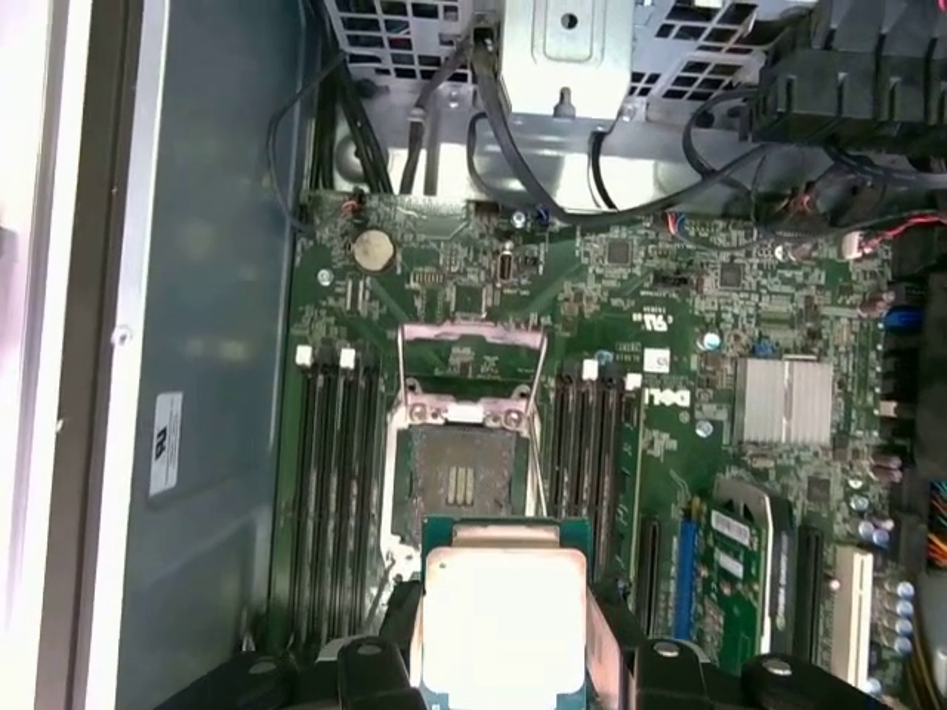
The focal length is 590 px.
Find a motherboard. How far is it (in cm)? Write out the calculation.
Pixel: (491, 361)
Endpoints: (280, 416), (890, 462)
Size in the image = √((890 − 280)² + (462 − 416)²) = 612 px
True size ≈ 30.5 cm
Depth = focal length × true size ÷ size in the image = 590 × 30.5 ÷ 612 = 29.4 cm
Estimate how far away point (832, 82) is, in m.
0.23
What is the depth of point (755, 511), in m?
0.24
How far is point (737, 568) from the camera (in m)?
0.24
